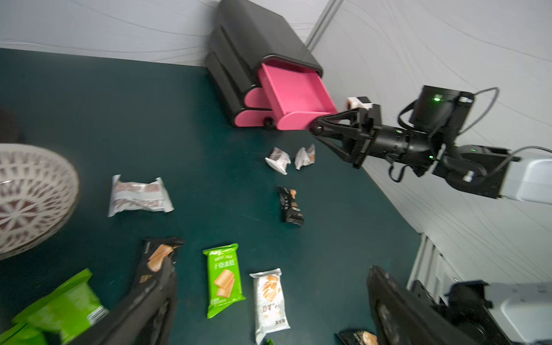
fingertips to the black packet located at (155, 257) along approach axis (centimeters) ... 10.8
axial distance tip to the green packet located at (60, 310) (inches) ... 1.6
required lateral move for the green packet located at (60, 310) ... left
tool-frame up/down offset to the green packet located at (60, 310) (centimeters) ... down 10.2
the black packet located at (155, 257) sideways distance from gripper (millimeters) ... left 150
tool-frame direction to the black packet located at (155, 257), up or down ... down
